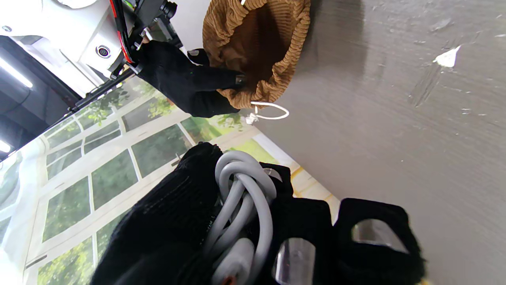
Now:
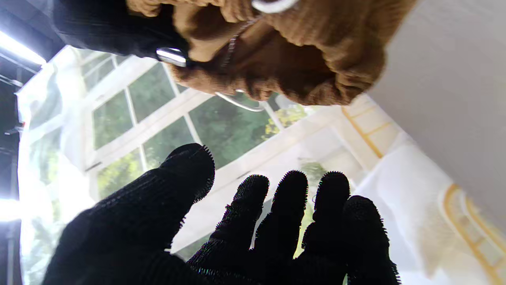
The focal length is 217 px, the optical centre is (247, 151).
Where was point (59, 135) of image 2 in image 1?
[4, 227]
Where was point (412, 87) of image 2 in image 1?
[334, 165]
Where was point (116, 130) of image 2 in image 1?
[70, 218]
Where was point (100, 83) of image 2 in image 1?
[63, 171]
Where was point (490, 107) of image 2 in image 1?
[384, 179]
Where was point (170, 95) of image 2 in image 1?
[133, 180]
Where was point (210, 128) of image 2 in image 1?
hidden
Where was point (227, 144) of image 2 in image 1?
hidden
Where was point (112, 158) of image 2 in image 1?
[60, 250]
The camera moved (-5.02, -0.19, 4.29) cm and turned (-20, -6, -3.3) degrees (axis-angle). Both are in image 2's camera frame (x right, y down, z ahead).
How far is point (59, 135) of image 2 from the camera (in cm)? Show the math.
Match in image 1: (4, 227)
Lens distortion: too large to triangulate
Depth by eye ≈ 75.1 cm
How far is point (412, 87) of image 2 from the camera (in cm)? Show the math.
Match in image 1: (334, 165)
Lens distortion: small
Corrected for the turn = (334, 165) rotated by (20, 6, 3.3) degrees = (367, 93)
Shift in x = 367 − 412 = -45 px
Pixels from centre = 367 − 247 = 120 px
Depth = (focal length × move right − pixels from centre × move ahead) ÷ shift = (217 × (-5.02) − 120 × 4.29) ÷ (-45) = (-1089.34 − 514.8) ÷ (-45) = -1604.14 ÷ (-45) = 35.6 cm
